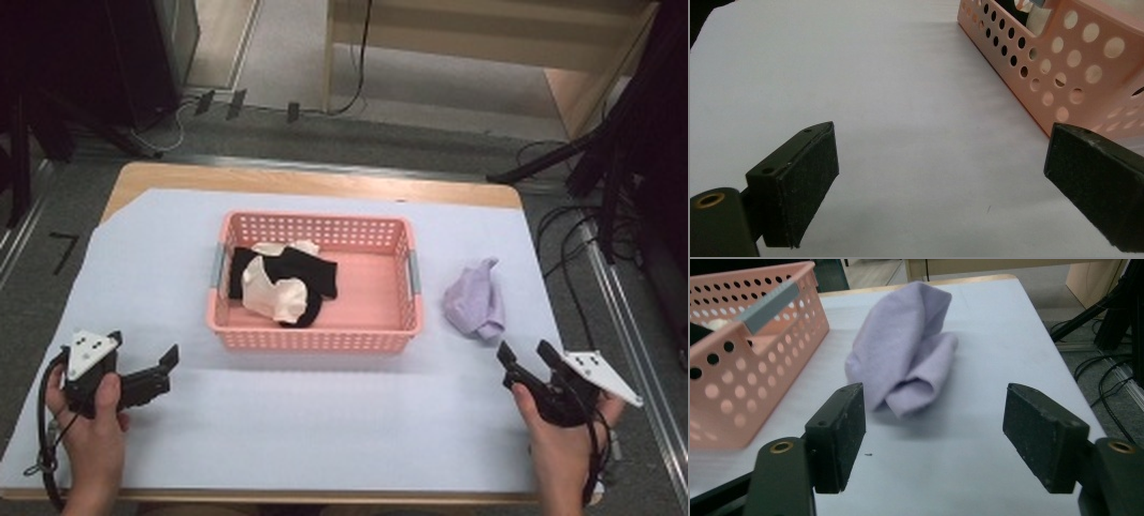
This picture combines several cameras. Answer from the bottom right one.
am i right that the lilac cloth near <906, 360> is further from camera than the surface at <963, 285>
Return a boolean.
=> False
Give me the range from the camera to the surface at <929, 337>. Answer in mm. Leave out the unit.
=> 233
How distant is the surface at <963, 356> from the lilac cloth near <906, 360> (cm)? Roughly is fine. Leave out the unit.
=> 8
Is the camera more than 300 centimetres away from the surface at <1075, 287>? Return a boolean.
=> False
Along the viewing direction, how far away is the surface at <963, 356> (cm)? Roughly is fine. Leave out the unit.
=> 23
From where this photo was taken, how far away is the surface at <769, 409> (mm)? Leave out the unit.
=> 210
